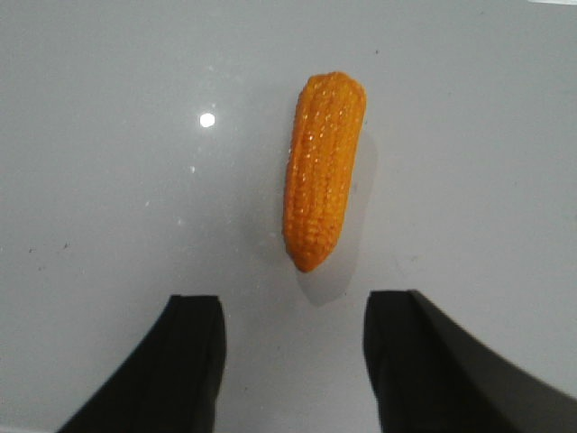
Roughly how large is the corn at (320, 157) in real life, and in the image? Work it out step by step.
True size ~ 13.2 cm
Endpoints: (299, 270), (337, 72)
Size in the image = sqrt((337 - 299)**2 + (270 - 72)**2) = 202 px
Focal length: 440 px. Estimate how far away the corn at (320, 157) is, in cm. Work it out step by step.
Depth = focal length * true size / size in the image = 440 * 13.2 / 202 = 28.8 cm
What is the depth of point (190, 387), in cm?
7.8
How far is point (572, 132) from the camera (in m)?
0.321
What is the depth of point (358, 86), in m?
0.295
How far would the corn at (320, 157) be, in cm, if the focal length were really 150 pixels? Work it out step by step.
Depth = focal length * true size / size in the image = 150 * 13.2 / 202 = 9.8 cm
